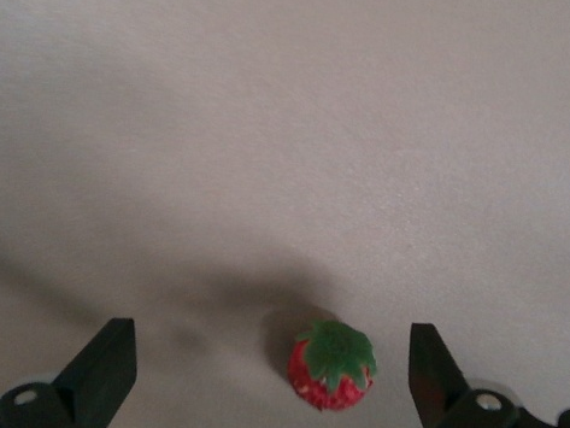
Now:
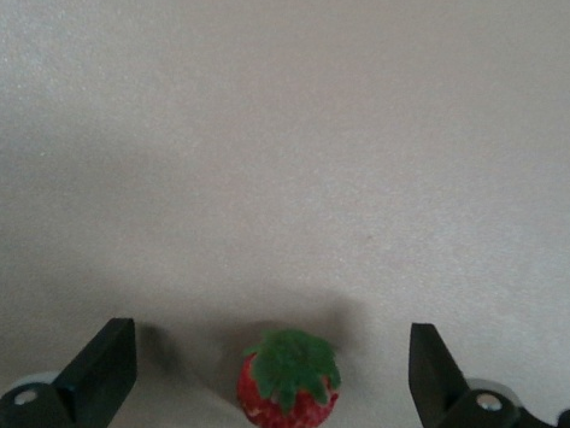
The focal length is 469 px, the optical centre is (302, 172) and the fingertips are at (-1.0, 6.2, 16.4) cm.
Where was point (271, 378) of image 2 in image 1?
[321, 363]
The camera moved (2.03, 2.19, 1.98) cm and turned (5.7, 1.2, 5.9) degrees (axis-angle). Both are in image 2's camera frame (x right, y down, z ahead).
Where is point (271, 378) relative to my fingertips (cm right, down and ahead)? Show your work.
Same point in image 1: (321, 363)
Lens distortion: small
Without the rotation = (321, 363) rotated by (-5.7, -1.2, -5.9) degrees = (335, 417)
Parallax in x = 335 − 271 = 64 px
Pixels from centre = 335 − 302 = 33 px
Depth = (focal length × move right − pixels from centre × move ahead) / parallax = (469 × 2.03 − 33 × 1.98) / 64 = (952.07 − 65.34) / 64 = 886.73 / 64 = 13.9 cm
Right of the camera = (x − centre x) × depth / focal length = (271 − 302) × 13.9 / 469 = -0.9 cm
Down from the camera = (y − centre y) × depth / focal length = (378 − 172) × 13.9 / 469 = 6.1 cm
Offset = (right, down, depth) − fingertips = (-0.9, 6.1, 13.9) − (-1.0, 6.2, 16.4) = (0.1, -0.1, -2.5) cm
Would closing now pinch that exact spot? maybe
